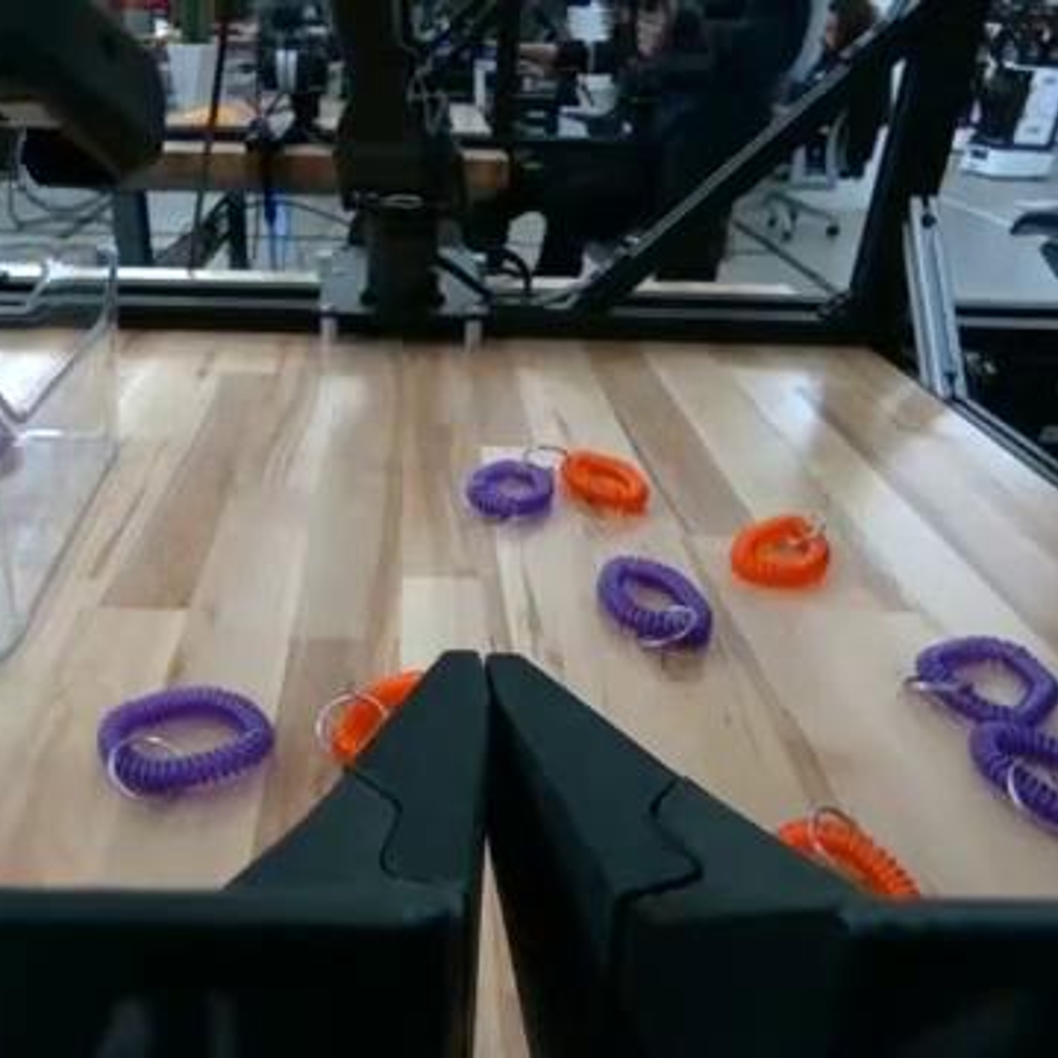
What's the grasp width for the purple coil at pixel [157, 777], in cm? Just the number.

5.2

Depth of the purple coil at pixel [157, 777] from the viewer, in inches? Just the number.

11.6

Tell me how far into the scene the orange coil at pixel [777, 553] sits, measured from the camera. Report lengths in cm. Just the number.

42.9

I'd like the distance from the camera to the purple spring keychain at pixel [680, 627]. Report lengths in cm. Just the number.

37.4

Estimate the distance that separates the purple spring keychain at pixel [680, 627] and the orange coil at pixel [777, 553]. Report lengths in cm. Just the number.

8.5

